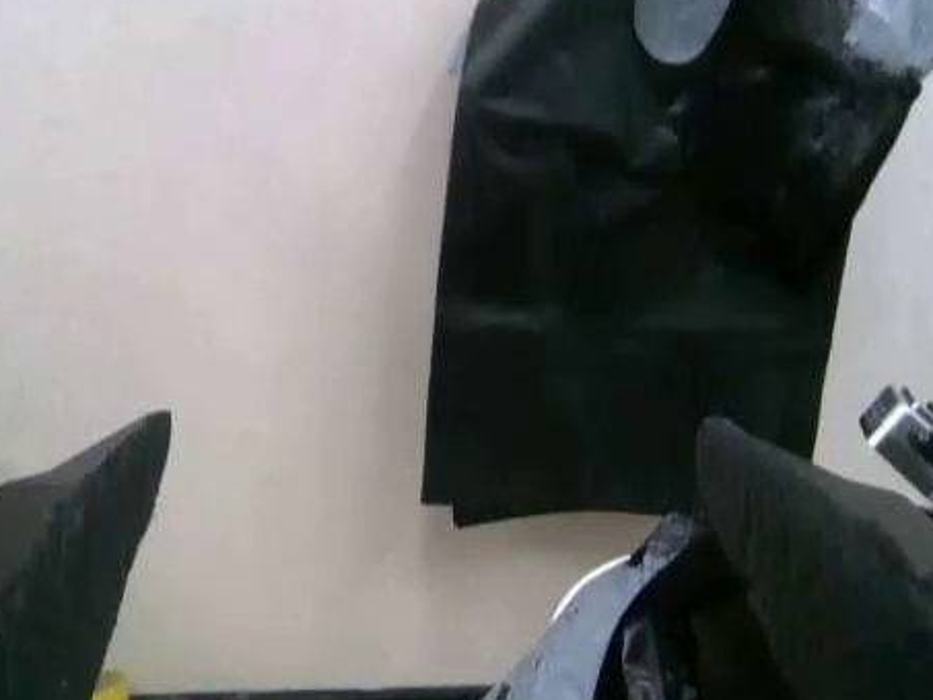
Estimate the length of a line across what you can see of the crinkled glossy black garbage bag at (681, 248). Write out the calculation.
Physical size ~ 31.9 cm
Opposite edges: (446, 215), (841, 271)
Size in the image = sqrt((841 - 446)**2 + (271 - 215)**2) = 399 px
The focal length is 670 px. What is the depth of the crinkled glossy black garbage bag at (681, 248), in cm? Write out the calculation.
Distance from the camera = focal length * physical size / size in the image = 670 * 31.9 / 399 = 53.6 cm
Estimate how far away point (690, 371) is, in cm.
55.0
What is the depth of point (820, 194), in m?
0.463
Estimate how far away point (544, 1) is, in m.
0.475
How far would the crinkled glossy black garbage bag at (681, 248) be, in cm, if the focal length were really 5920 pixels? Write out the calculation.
Distance from the camera = focal length * physical size / size in the image = 5920 * 31.9 / 399 = 473.3 cm
